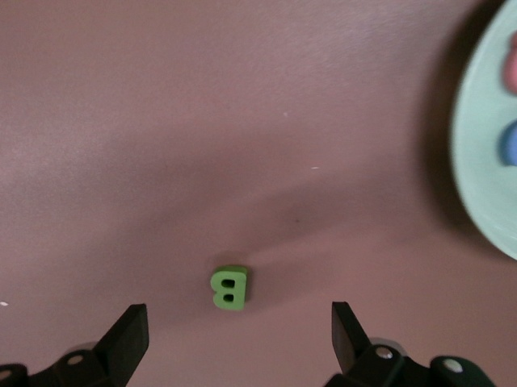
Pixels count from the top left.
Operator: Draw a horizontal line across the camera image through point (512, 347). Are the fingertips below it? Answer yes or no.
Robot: No.
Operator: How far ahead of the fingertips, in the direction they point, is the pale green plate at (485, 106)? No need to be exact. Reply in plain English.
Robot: For the fingertips to be even with the pale green plate at (485, 106), the arm must advance 3 centimeters.
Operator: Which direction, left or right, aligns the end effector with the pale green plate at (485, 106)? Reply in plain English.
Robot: Relative to my fingers, the pale green plate at (485, 106) is on my right.
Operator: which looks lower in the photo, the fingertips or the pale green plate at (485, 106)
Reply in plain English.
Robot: In the photo, the fingertips appear lower than the pale green plate at (485, 106).
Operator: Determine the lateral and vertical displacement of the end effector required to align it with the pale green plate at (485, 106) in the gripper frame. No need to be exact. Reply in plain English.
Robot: To center the pale green plate at (485, 106) on the tool axis, the gripper moves 15 centimeters right and 11 centimeters up.
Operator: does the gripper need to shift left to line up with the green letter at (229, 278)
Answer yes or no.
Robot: yes
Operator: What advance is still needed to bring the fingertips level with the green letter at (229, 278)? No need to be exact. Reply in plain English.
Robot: For the fingertips to be even with the green letter at (229, 278), the arm must advance 5 centimeters.
